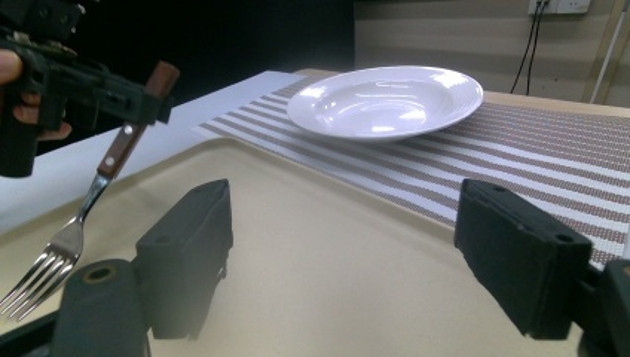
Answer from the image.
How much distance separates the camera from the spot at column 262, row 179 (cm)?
30.6 cm
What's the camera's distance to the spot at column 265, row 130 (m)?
0.409 m
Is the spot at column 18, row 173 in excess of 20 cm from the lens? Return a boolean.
true
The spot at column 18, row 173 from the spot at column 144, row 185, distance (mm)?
97 mm
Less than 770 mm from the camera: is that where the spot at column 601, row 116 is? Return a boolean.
true
